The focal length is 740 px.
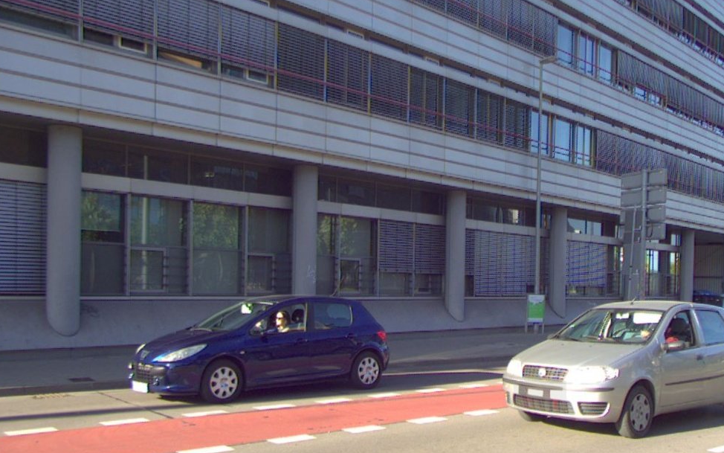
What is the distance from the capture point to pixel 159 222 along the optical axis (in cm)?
1694

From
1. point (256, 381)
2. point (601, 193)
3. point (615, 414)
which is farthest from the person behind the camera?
point (601, 193)

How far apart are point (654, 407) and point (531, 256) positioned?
18.6 meters

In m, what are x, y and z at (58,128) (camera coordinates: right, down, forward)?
(-5.76, -1.76, 14.44)

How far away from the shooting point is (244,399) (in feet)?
33.9

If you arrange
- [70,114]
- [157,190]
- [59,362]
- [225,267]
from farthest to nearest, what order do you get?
[225,267] > [157,190] > [70,114] > [59,362]

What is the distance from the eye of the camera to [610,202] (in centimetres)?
2829

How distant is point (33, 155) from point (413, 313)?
10.8m

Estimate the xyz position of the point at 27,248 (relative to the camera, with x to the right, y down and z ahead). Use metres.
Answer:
(-6.49, 0.42, 14.58)

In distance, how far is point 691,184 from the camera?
33865 mm

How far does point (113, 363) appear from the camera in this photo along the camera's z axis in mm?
13244

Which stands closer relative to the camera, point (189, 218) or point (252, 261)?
point (189, 218)

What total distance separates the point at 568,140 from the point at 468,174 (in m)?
8.40

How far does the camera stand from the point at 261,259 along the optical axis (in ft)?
61.4

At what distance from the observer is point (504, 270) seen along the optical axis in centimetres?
2521

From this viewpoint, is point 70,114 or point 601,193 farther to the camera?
point 601,193

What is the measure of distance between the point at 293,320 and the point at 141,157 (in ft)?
22.1

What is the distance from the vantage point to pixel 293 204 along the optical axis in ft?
62.1

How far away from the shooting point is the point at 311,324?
38.1 feet

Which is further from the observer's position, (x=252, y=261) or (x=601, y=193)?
(x=601, y=193)

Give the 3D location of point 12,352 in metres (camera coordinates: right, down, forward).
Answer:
(-6.36, 2.21, 13.52)

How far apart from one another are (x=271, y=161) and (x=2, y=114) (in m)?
6.42

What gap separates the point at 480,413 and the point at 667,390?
7.57 ft
